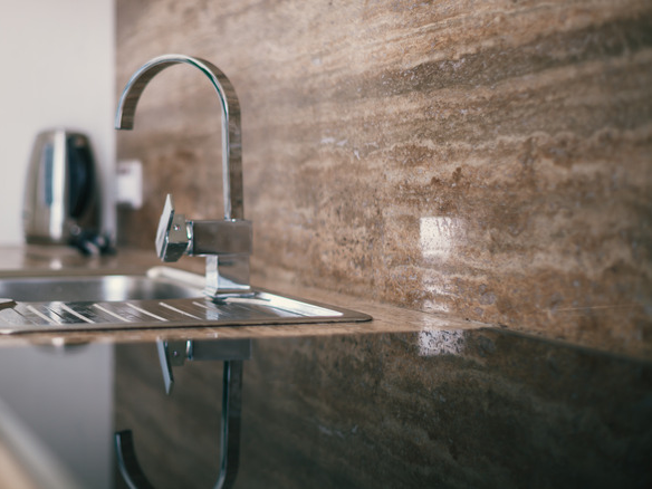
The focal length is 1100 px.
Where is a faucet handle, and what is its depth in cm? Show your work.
Location: (172, 233)
Endpoints: (169, 193), (172, 260)
Apparent size = sqrt((172 - 169)^2 + (260 - 193)^2) = 67 px
True size: about 8.2 cm
Depth = focal length * true size / apparent size = 1100 * 8.2 / 67 = 134.6 cm
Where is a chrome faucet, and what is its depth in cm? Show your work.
Location: (203, 233)
Endpoints: (172, 55), (228, 296)
Apparent size = sqrt((228 - 172)^2 + (296 - 55)^2) = 247 px
True size: about 31.0 cm
Depth = focal length * true size / apparent size = 1100 * 31.0 / 247 = 138.1 cm
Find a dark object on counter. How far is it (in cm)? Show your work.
Location: (64, 193)
Endpoints: (55, 130), (70, 245)
Apparent size = sqrt((70 - 55)^2 + (245 - 130)^2) = 116 px
True size: about 23.2 cm
Depth = focal length * true size / apparent size = 1100 * 23.2 / 116 = 220.0 cm
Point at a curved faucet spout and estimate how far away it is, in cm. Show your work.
Location: (227, 121)
Endpoints: (149, 61), (242, 218)
Apparent size = sqrt((242 - 149)^2 + (218 - 61)^2) = 182 px
True size: about 22.9 cm
Depth = focal length * true size / apparent size = 1100 * 22.9 / 182 = 138.4 cm
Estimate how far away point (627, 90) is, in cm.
104.9
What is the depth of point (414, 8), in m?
1.293
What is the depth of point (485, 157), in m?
1.193
